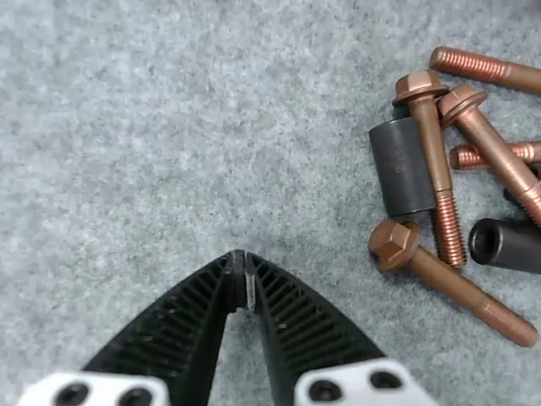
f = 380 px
Less than 32 centimetres from the camera: is that where point (x=155, y=293) is? (yes/no) Answer: Yes.
i need the depth for point (x=128, y=198)
(in cm) Answer: Roughly 12.9 centimetres.
What distance separates point (x=265, y=388) from the camera in cm? Answer: Roughly 12.9 centimetres.
Between point (x=128, y=198) and point (x=467, y=300), what's the distance in cm? Answer: Roughly 12.2 centimetres.
What's the camera's distance to point (x=467, y=300) in cm? Answer: Roughly 13.4 centimetres.
Let me know the depth of point (x=206, y=257). (in cm) Answer: Roughly 13.1 centimetres.
Compute the norm of the vector from point (x=265, y=388) to point (x=155, y=293). (in cm) Answer: Roughly 4.9 centimetres.
What is the distance between point (x=321, y=234) and point (x=246, y=324), measured point to point in cm? Answer: Roughly 4.1 centimetres.
